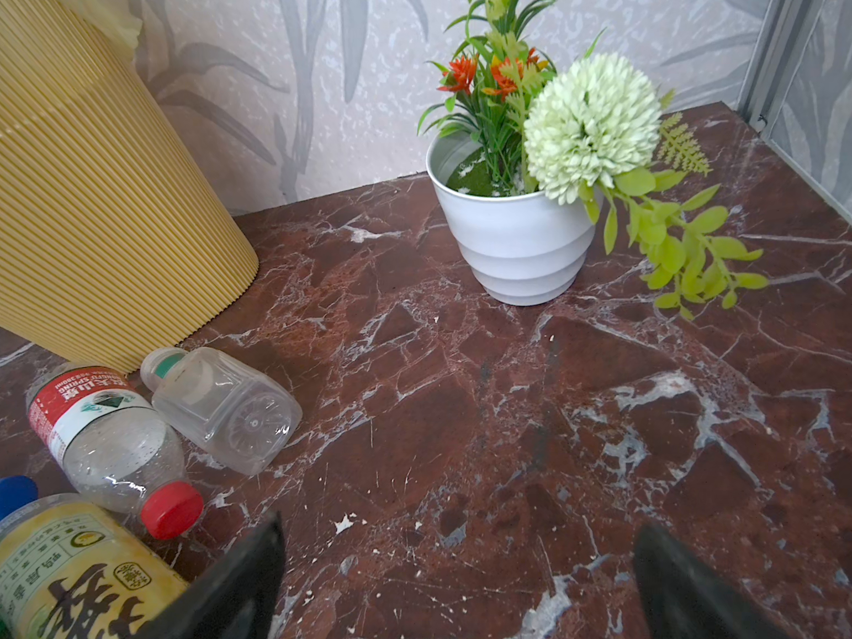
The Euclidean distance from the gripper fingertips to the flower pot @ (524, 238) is 18.8 cm.
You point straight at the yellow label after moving 20.6 cm left and 11.9 cm down.
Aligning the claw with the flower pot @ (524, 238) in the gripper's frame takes 4.9 cm right and 2.6 cm up.
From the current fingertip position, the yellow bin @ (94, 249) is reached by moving 29.3 cm left, 0.3 cm up and 24.4 cm forward.
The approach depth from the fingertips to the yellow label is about 6.3 cm.
